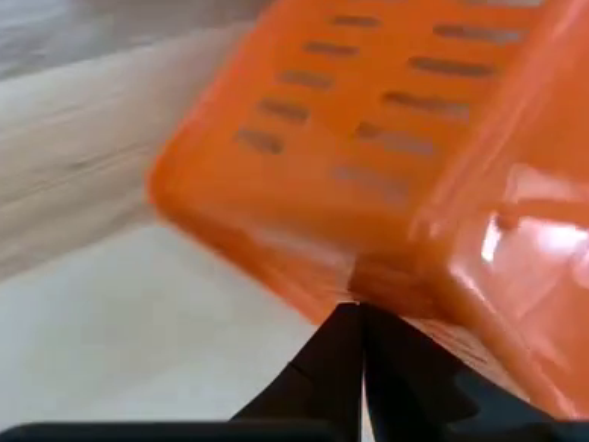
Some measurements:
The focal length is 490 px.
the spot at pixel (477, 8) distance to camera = 3.9 inches.
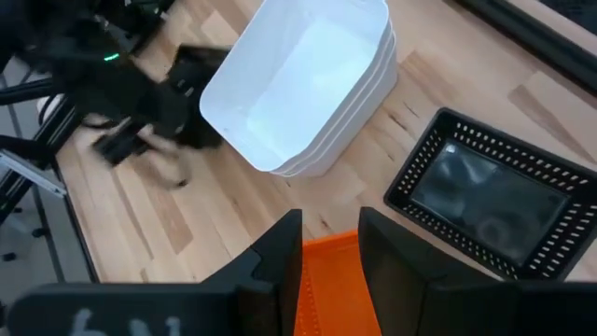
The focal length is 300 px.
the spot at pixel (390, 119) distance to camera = 15.1 inches.
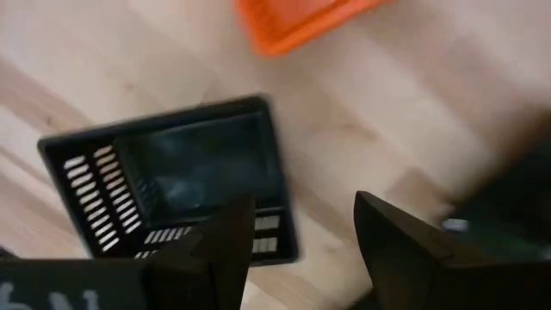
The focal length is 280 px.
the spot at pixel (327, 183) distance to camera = 9.3 inches.
